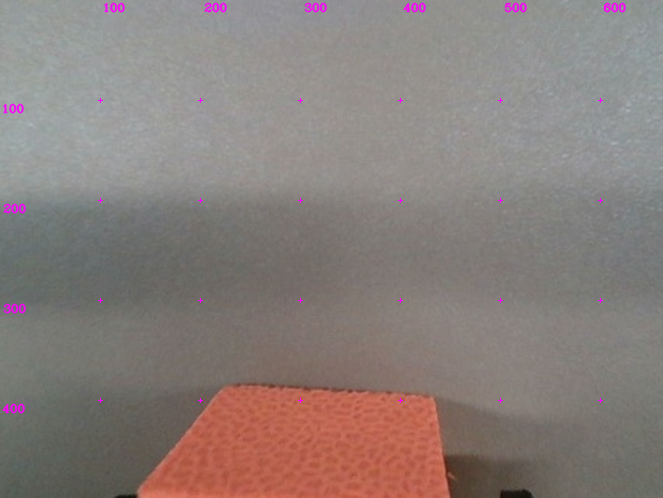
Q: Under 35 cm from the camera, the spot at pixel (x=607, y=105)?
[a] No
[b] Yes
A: [b] Yes
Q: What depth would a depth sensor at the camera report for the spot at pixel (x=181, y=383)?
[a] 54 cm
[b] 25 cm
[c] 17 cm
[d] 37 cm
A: [c] 17 cm
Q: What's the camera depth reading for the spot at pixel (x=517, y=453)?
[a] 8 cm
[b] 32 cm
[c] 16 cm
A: [c] 16 cm
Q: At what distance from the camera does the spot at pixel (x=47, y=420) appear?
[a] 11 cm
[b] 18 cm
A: [b] 18 cm
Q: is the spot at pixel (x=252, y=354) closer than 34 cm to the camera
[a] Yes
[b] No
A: [a] Yes
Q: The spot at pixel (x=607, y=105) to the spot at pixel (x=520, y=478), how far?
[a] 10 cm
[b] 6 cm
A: [a] 10 cm
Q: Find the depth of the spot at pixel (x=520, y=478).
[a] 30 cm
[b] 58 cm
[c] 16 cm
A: [c] 16 cm
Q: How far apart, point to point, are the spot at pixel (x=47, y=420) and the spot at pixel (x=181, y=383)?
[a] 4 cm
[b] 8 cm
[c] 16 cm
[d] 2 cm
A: [a] 4 cm
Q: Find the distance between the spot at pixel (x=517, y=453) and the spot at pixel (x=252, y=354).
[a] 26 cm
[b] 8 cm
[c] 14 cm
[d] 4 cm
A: [b] 8 cm
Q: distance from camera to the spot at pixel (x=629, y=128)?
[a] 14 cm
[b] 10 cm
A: [a] 14 cm
